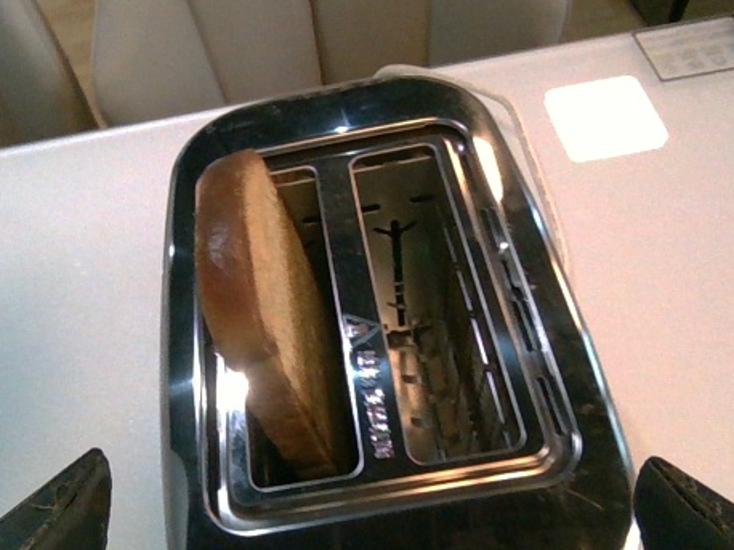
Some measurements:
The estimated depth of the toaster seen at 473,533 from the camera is 18.8 centimetres.
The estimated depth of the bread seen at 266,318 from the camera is 20.5 centimetres.
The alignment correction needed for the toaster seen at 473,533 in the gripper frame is 3.8 centimetres right and 7.6 centimetres down.
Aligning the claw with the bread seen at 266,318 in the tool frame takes 2.5 centimetres left and 2.9 centimetres down.
